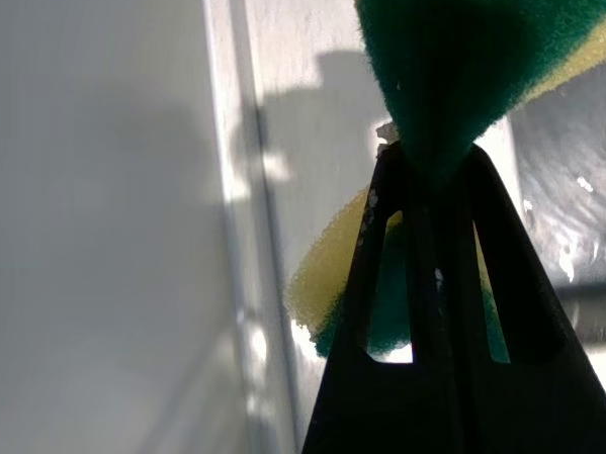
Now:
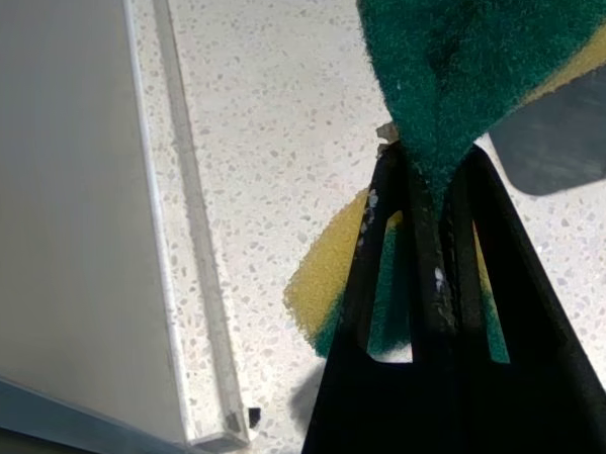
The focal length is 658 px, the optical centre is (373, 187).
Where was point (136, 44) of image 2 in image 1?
[229, 190]
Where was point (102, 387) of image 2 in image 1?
out of view
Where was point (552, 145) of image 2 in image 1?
out of view
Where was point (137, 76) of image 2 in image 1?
[230, 227]
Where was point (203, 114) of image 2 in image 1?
[283, 222]
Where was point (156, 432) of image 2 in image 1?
out of view
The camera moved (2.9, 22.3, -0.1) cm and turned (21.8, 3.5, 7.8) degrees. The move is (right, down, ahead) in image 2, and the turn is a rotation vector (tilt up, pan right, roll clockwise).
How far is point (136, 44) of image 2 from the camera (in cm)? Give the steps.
In image 1: (229, 190)
Lens distortion: small
With the camera's turn undone = (229, 190) rotated by (-21.8, -3.5, -7.8) degrees = (192, 481)
Parallax in y = 481 - 44 = 437 px
Pixels from centre = 481 - 187 = 294 px
Depth = (focal length * move down - pixels from centre * move ahead) / parallax = (658 * 22.3 - 294 * (-0.1)) / 437 = (14673.4 - (-29.4)) / 437 = 14702.8 / 437 = 33.6 cm
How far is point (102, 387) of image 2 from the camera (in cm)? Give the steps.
In image 1: out of view, so can't triangulate
Estimated depth ≈ 18.3 cm
